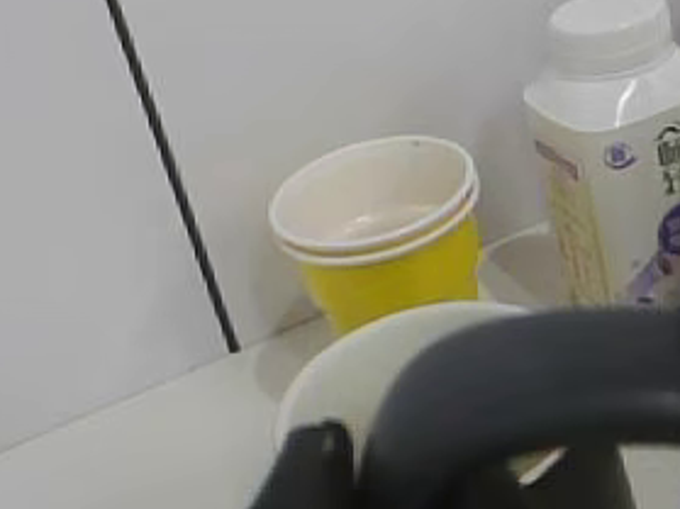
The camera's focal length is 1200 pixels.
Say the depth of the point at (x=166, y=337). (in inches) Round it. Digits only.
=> 19
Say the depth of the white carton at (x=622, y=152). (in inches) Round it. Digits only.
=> 15
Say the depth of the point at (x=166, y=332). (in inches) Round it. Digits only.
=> 19
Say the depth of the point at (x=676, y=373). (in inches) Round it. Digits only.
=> 3
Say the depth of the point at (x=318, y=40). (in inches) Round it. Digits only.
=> 18
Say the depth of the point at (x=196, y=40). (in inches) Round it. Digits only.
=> 17
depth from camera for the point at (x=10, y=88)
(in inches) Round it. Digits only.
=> 17
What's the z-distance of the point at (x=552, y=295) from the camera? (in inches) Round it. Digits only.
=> 19
